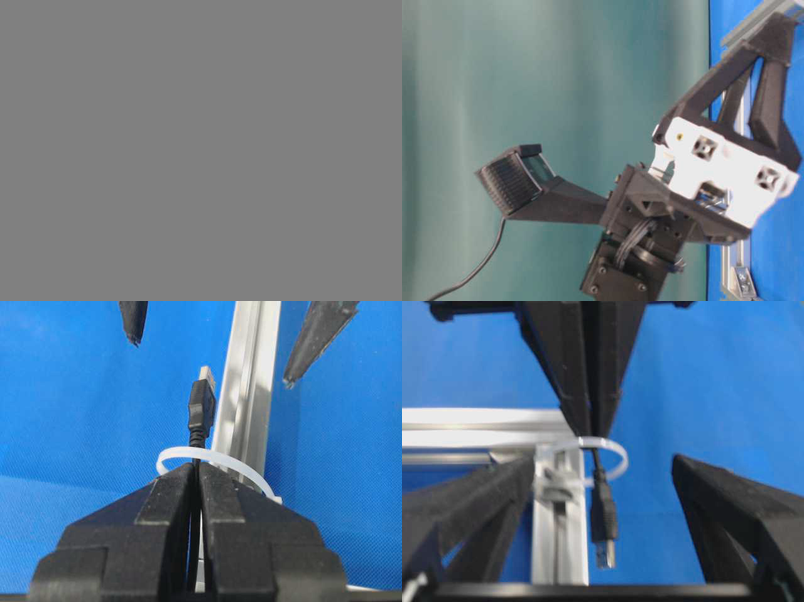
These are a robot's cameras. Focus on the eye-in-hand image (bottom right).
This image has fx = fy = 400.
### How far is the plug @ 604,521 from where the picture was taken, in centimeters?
That's 18.7 cm.

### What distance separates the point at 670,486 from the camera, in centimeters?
It's about 27.6 cm away.

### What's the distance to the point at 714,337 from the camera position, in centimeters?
It's roughly 37.3 cm from the lens.

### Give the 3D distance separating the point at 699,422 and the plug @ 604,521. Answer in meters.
Approximately 0.156 m.

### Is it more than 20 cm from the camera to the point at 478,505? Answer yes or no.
No

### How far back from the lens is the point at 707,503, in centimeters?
Roughly 11.7 cm.

